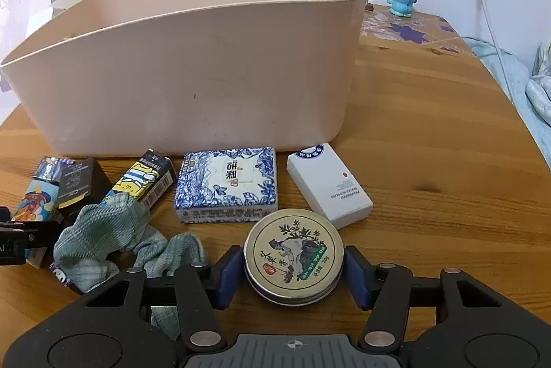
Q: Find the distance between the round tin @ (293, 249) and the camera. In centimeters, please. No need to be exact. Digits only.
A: 13
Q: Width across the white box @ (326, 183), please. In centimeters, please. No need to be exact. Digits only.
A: 3
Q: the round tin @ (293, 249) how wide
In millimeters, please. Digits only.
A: 44
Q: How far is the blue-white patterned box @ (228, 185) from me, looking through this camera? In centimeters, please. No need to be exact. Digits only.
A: 17
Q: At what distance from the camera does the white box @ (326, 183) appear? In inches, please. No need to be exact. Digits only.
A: 7
